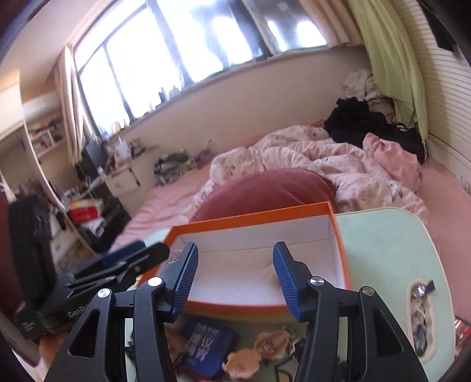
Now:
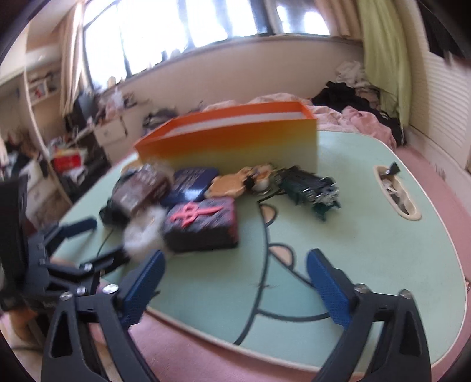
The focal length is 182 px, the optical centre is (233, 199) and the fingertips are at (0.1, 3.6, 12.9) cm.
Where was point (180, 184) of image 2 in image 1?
[196, 347]
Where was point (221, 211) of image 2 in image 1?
out of view
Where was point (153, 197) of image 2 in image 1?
[173, 367]
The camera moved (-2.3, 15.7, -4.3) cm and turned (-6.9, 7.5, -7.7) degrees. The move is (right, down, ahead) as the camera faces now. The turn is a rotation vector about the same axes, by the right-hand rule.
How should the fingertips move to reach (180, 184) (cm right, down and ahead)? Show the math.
Match in image 1: (196, 347)
Lens distortion: too large to triangulate
Estimated depth ≈ 19.8 cm
Right of the camera ≈ -6.0 cm
Down from the camera ≈ -1.7 cm
Offset = (right, down, depth) − fingertips = (-6.0, -1.7, 19.8) − (0.1, 3.6, 12.9) = (-6.1, -5.3, 6.9) cm
Would closing now pinch that exact spot? no
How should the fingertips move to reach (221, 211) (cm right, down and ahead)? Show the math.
Match in image 1: out of view, so can't triangulate
Estimated depth ≈ 14.7 cm
Right of the camera = (x − centre x) × depth ÷ focal length = (221 − 233) × 14.7 ÷ 182 = -1.0 cm
Down from the camera = (y − centre y) × depth ÷ focal length = (211 − 199) × 14.7 ÷ 182 = 1.0 cm
Offset = (right, down, depth) − fingertips = (-1.0, 1.0, 14.7) − (0.1, 3.6, 12.9) = (-1.1, -2.6, 1.8) cm
Would closing now pinch that exact spot? no
